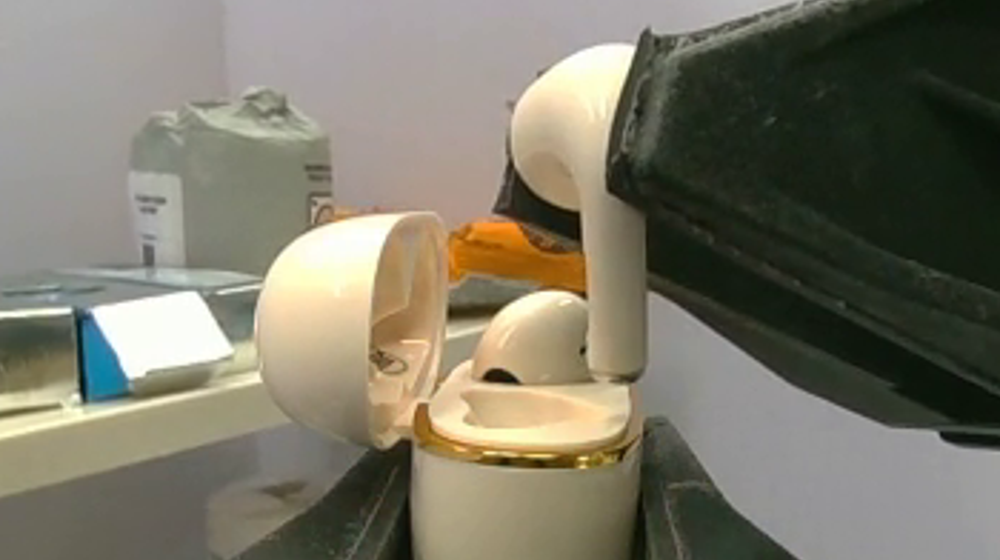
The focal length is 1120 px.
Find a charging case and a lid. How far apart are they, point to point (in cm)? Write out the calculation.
Charging case: at (527, 470), depth ≈ 10.5 cm
Lid: at (355, 292), depth ≈ 11.6 cm
Gap in the image plane ≈ 2.5 cm
Depth gap = 11.6 - 10.5 = 1.1 cm
Distance = √(gap in the image plane² + depth gap²) = √(2.5² + 1.1²) = 2.7 cm
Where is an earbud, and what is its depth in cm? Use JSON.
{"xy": [558, 127], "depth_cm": 11.3}
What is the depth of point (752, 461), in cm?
77.3
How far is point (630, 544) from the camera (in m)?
0.10
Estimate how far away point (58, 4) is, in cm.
70.3
